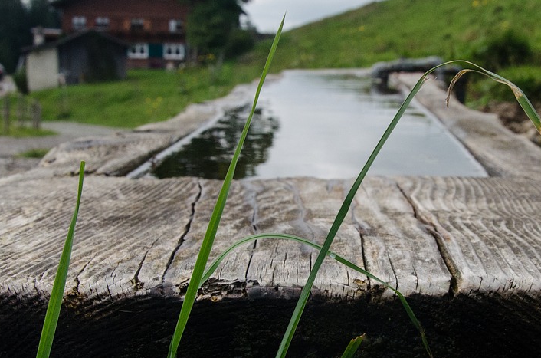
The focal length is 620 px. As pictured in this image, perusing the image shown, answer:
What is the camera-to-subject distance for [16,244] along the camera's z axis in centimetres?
105

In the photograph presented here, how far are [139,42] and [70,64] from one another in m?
6.51

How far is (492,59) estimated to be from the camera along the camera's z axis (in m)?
7.69

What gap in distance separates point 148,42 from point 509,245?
1548 inches

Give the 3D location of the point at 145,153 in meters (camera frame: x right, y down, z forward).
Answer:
(-0.47, -0.09, 2.43)

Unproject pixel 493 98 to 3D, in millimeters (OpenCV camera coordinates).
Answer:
(2253, -818, 6088)

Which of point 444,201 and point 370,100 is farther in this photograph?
point 370,100

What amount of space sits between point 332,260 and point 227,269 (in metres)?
0.15

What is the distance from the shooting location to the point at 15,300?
0.85 metres

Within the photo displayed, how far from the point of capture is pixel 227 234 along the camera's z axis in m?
1.10

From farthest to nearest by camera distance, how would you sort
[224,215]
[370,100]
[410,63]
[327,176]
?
[410,63], [370,100], [327,176], [224,215]

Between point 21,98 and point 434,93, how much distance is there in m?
20.3

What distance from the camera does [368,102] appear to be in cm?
483

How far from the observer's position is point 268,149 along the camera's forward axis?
3.03 metres

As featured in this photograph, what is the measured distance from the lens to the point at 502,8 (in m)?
14.5

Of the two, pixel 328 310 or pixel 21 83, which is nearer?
pixel 328 310

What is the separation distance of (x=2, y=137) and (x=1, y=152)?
5.19 meters

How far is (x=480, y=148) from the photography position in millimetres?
2602

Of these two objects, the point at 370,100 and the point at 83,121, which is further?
the point at 83,121

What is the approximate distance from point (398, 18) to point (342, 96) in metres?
16.7

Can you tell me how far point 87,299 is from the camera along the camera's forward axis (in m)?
0.83

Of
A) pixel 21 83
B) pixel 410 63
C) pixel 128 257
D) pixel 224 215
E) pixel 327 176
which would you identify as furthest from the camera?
pixel 21 83

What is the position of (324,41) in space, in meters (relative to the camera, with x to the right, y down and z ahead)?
(1.77, -4.42, 20.03)
